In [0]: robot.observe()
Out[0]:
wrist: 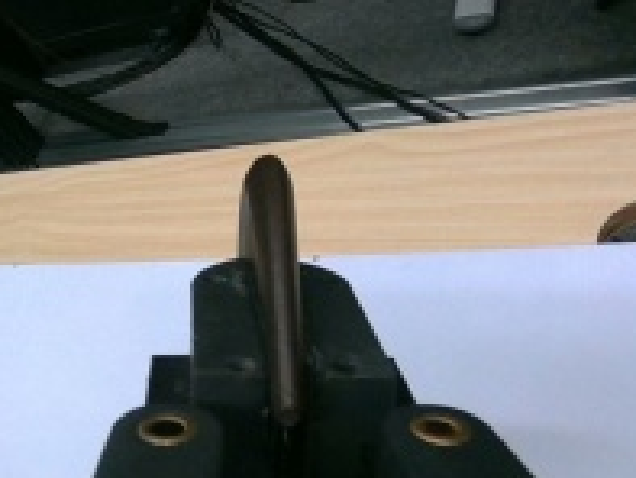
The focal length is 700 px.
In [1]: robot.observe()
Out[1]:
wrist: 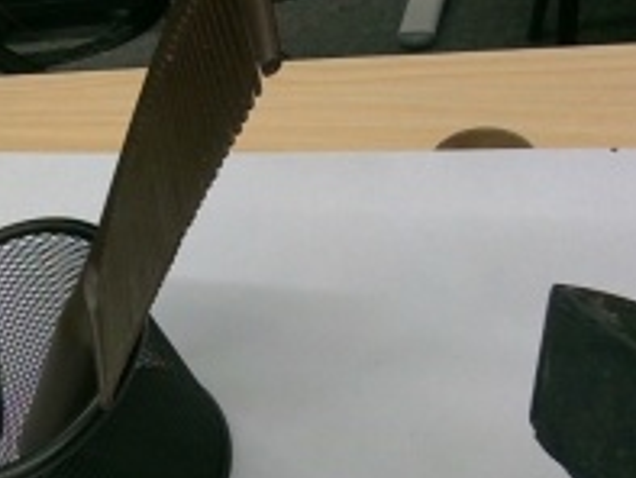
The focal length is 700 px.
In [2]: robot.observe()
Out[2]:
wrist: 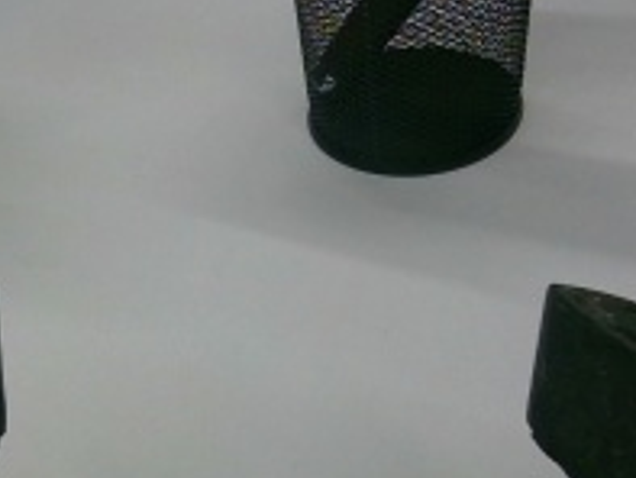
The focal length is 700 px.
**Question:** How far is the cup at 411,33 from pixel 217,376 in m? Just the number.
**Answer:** 0.12

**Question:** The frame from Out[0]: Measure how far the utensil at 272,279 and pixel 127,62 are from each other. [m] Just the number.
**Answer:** 1.67

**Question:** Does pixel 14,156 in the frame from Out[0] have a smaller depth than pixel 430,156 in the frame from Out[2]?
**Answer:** No

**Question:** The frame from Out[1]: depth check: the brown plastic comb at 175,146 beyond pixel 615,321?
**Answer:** Yes

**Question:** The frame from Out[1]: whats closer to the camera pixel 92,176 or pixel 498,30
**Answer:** pixel 92,176

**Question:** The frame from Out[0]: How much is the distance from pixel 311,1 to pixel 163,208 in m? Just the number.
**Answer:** 1.23

